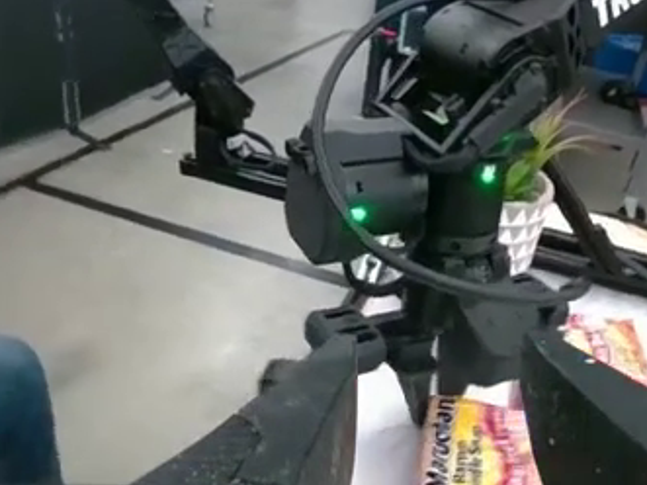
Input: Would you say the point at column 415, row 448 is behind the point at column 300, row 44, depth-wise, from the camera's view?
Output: no
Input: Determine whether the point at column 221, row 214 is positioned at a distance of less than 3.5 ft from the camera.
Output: no
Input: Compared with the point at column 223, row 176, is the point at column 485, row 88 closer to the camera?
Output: yes
